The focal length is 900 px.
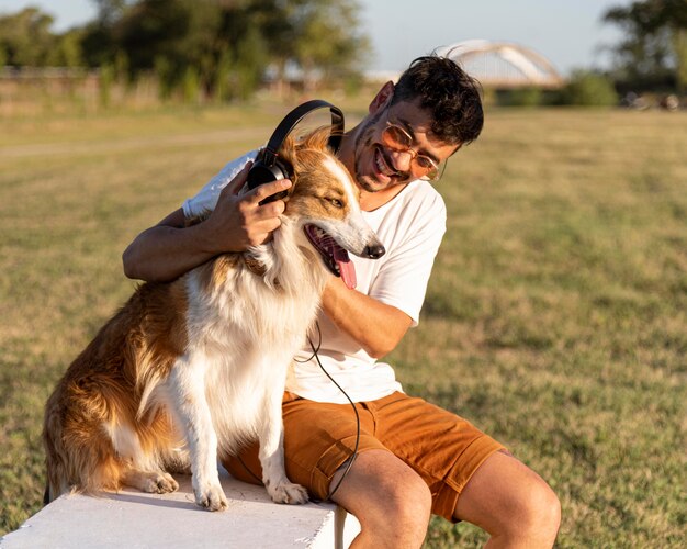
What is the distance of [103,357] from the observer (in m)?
3.13

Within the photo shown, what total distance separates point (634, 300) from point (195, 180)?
10.6 meters

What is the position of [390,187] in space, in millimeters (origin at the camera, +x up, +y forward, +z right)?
(326, 3381, 174)

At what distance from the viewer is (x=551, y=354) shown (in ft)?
25.1

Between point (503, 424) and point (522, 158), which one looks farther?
point (522, 158)

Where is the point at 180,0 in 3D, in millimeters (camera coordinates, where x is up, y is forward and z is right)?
(16520, 54594, -9832)

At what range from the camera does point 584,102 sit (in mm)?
50938

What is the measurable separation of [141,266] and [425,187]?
1143 mm

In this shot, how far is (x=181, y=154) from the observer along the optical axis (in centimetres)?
2306

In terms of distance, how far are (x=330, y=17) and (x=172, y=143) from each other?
48555 millimetres

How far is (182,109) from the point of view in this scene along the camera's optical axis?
38250mm

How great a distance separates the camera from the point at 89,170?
19.0 meters

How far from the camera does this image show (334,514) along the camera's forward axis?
116 inches

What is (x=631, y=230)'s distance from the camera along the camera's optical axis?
12.3m

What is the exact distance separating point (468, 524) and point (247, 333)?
206 centimetres

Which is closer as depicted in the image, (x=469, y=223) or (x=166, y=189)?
(x=469, y=223)

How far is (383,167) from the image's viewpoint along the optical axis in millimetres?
3256

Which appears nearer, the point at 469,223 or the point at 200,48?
the point at 469,223

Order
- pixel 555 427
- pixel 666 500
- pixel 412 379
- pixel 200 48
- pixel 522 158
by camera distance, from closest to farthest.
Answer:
pixel 666 500 < pixel 555 427 < pixel 412 379 < pixel 522 158 < pixel 200 48

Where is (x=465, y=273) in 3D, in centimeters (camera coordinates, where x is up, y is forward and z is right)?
(1, 1022, 138)

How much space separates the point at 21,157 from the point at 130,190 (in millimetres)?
6294

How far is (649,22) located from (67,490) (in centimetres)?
3475

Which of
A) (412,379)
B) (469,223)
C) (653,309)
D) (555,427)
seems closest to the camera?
(555,427)
